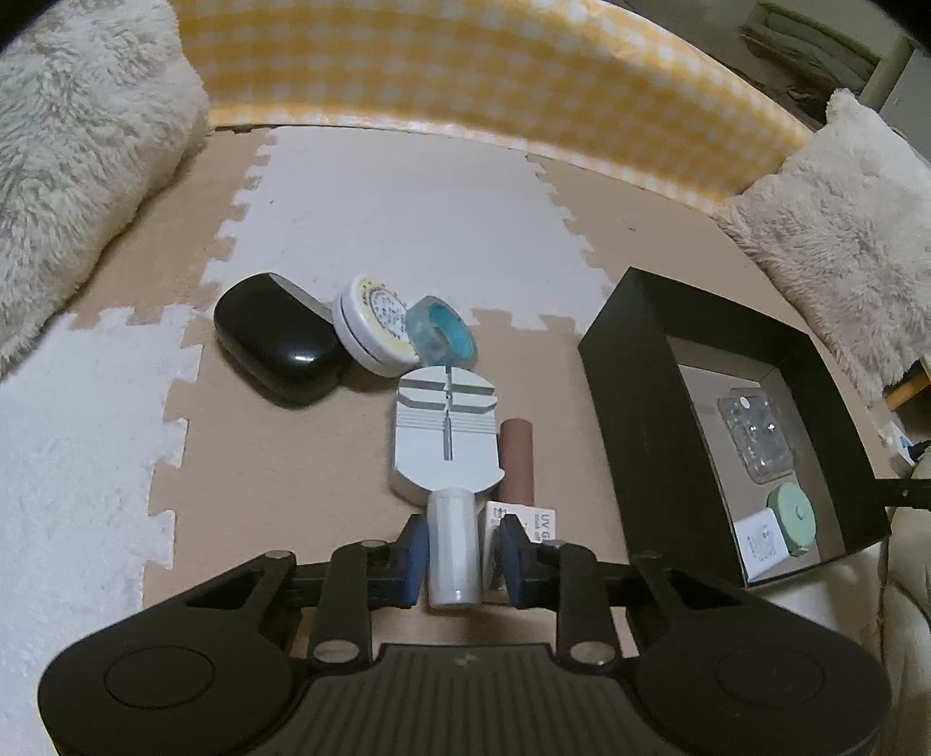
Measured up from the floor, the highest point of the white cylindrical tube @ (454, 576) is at 3.2 cm.
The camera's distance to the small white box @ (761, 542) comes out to 19.9 cm.
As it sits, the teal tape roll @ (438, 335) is 3.3 cm tall.
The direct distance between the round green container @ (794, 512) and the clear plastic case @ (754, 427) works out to 7.5 cm.
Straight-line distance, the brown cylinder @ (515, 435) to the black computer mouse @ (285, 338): 11.7 cm.
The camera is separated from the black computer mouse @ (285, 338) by 18.5 cm.
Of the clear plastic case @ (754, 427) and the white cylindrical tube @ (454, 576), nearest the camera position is the white cylindrical tube.
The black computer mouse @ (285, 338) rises 3.0 cm from the floor.
